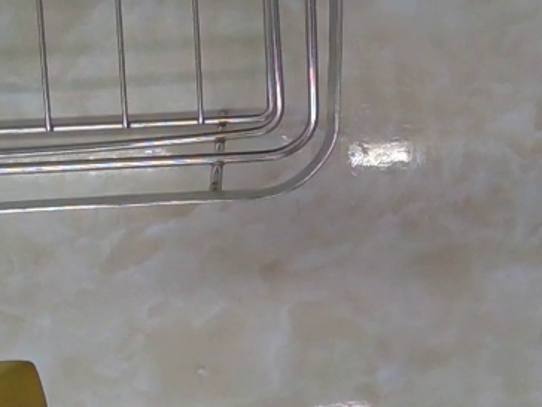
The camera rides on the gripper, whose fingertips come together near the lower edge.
In this image, the dish rack at 183,87 sits on the gripper's left.
The remaining forward travel before the fingers are even with the dish rack at 183,87 is 0.180 m.
